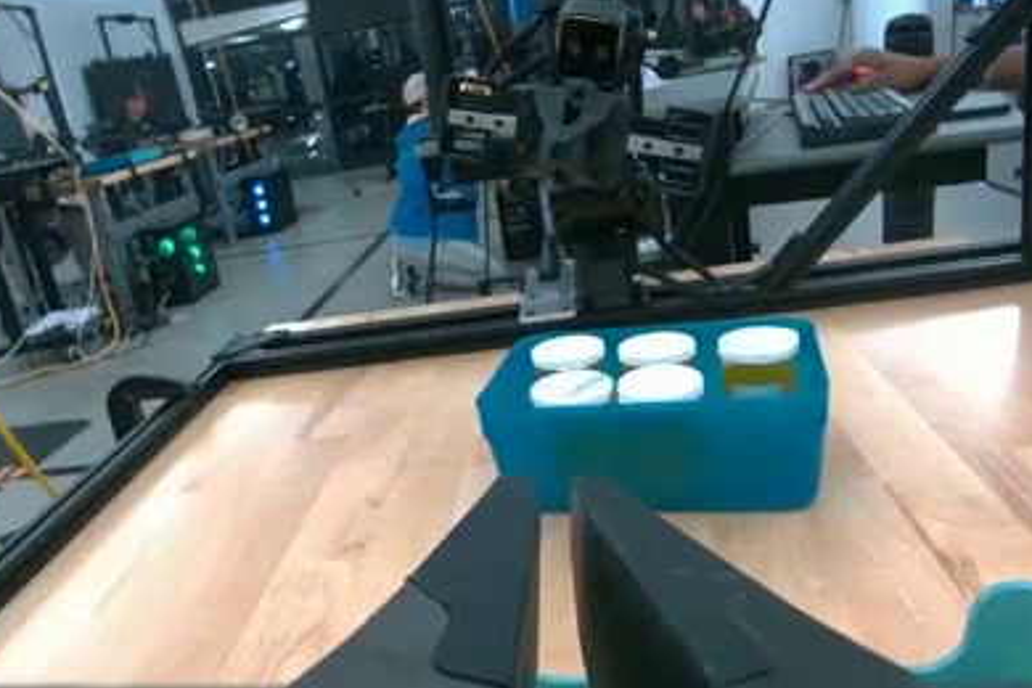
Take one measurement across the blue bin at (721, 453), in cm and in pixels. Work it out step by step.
Real size ≈ 17.4 cm
Edges: (480, 414), (826, 414)
Size in the image = 826 - 480 = 346 px
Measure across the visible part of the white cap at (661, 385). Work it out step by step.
Real size ≈ 4.4 cm
Edges: (617, 385), (702, 385)
Size in the image = 702 - 617 = 85 px
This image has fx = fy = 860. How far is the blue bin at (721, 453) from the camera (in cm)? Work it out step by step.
Distance from the camera = focal length · real size / size in the image = 860 · 17.4 / 346 = 43.2 cm
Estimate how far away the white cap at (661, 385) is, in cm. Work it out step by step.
Distance from the camera = focal length · real size / size in the image = 860 · 4.4 / 85 = 44.5 cm
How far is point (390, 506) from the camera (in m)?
0.52
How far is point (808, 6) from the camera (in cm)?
461.1
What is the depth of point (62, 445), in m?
3.17
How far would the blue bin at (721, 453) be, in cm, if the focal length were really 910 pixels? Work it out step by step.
Distance from the camera = focal length · real size / size in the image = 910 · 17.4 / 346 = 45.8 cm
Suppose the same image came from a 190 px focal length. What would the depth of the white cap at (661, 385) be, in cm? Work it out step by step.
Distance from the camera = focal length · real size / size in the image = 190 · 4.4 / 85 = 9.8 cm
